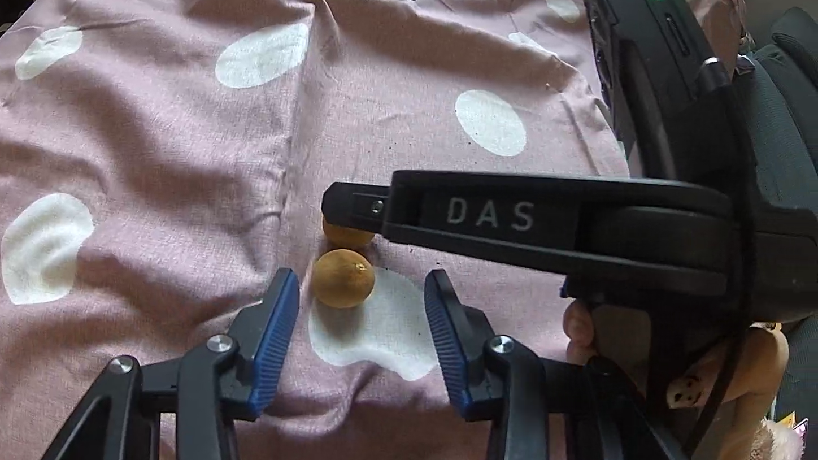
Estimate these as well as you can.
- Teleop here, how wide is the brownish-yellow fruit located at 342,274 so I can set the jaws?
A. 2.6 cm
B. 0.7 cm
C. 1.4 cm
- A
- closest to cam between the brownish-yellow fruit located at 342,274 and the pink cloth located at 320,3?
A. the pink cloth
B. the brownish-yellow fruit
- B
